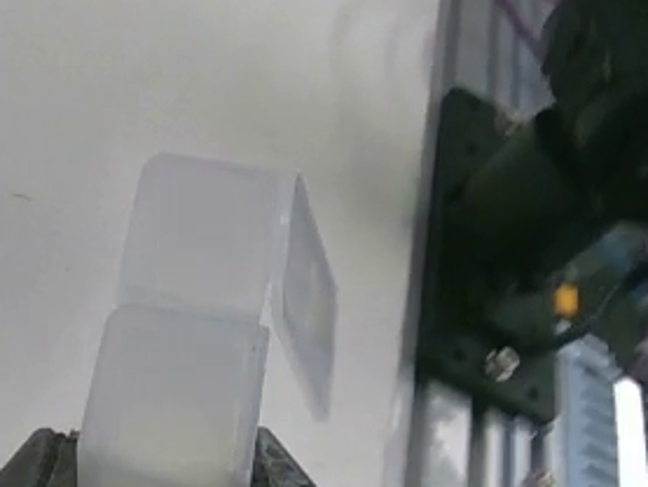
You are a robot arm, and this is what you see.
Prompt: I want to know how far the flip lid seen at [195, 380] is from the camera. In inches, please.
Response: 4.8

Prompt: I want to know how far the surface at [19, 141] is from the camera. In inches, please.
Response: 13.6

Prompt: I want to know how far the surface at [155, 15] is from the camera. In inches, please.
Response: 17.1

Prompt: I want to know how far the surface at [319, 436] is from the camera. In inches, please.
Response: 13.5

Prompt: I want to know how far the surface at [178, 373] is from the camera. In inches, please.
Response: 4.8

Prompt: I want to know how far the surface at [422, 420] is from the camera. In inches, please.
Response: 15.0

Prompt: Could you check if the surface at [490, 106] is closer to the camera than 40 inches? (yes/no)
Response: Yes.

